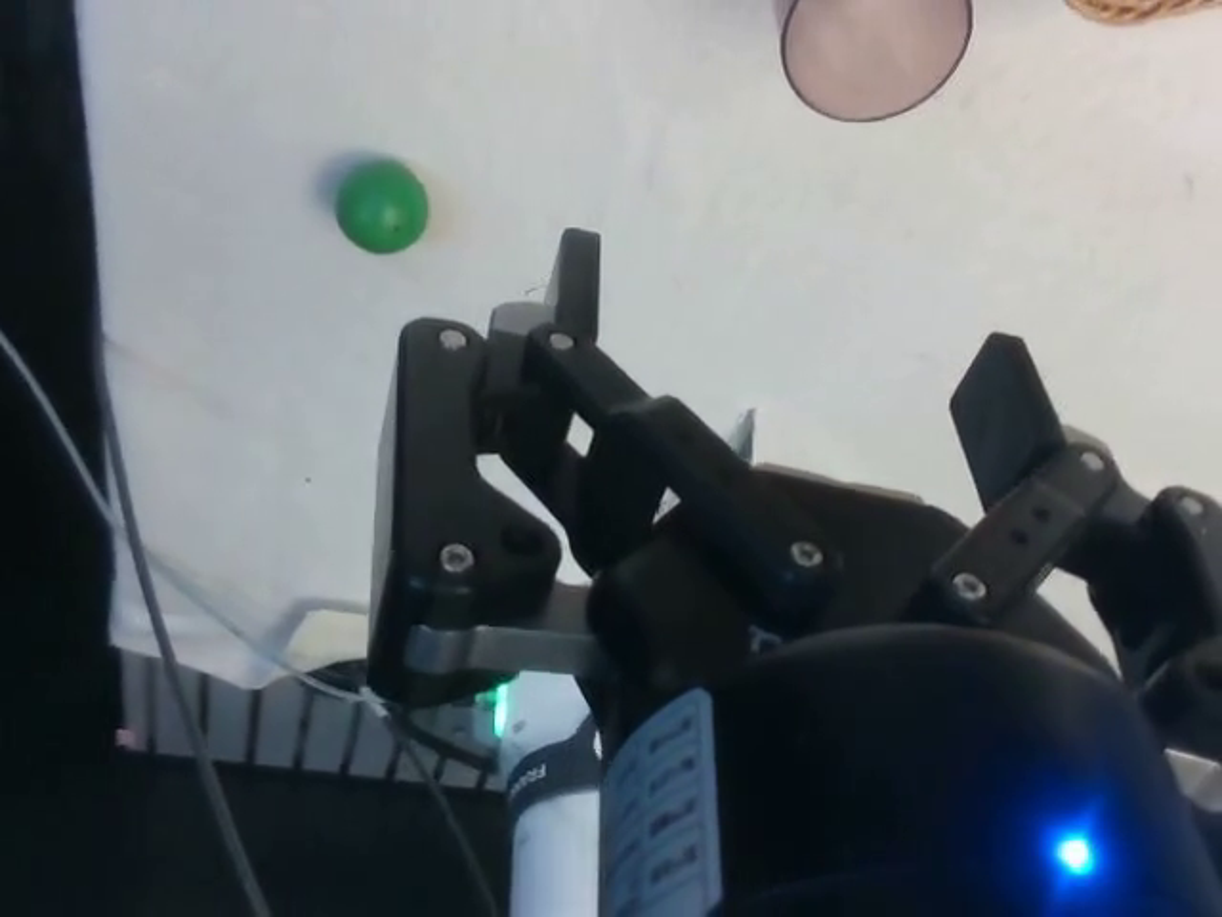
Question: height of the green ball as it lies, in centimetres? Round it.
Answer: Approximately 4cm.

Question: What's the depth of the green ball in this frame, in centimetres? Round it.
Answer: Approximately 55cm.

